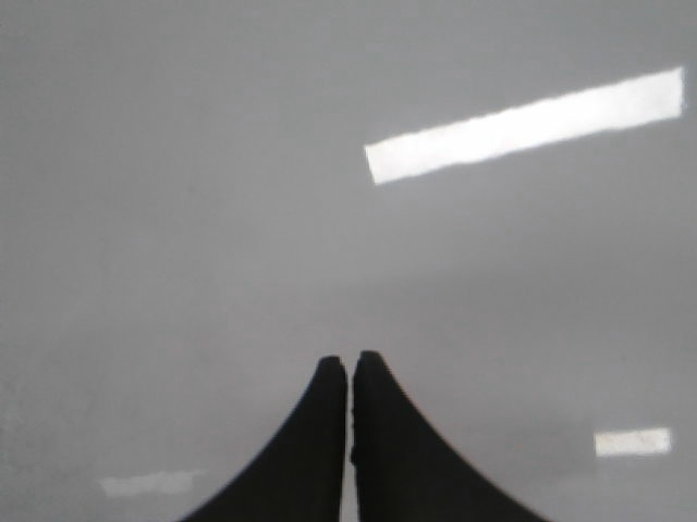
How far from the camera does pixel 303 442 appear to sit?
7.9cm

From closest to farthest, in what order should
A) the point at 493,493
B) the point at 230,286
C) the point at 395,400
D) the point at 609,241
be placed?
the point at 493,493, the point at 395,400, the point at 609,241, the point at 230,286

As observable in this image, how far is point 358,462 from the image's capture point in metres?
0.10

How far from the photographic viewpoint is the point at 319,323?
276mm

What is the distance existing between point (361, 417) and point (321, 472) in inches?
0.95

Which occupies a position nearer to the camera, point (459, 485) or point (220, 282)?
point (459, 485)

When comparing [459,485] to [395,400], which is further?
[395,400]

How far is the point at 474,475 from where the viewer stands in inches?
2.81

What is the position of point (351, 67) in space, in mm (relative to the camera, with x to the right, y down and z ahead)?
(-1, -99, 290)

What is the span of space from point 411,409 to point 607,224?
0.636 feet

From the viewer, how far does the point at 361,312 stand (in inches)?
10.69

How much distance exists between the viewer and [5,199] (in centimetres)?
33.8

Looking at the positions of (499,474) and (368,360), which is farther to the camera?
(499,474)

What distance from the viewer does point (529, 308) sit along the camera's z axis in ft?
0.81

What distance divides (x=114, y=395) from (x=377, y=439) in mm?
264

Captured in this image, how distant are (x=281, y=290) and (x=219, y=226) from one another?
0.05m

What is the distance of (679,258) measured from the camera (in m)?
0.24

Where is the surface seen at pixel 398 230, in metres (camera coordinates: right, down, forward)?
(0.023, -0.010, 0.272)

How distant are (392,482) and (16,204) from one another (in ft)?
1.14

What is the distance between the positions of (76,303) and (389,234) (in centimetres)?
19.0

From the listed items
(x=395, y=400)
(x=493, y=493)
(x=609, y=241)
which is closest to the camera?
(x=493, y=493)

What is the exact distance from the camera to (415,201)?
27.2cm

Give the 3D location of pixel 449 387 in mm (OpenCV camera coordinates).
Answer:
(46, 67, 258)
